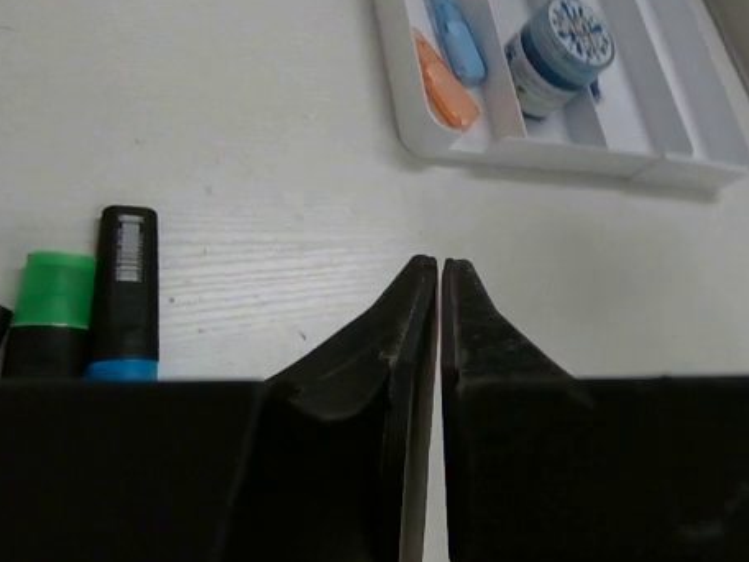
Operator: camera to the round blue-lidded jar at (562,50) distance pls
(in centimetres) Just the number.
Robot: 44.1
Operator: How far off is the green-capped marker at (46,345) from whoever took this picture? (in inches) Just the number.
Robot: 9.9
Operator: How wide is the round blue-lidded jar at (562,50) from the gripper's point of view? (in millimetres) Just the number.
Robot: 80
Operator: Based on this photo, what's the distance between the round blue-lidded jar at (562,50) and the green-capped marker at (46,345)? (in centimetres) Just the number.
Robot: 34.0
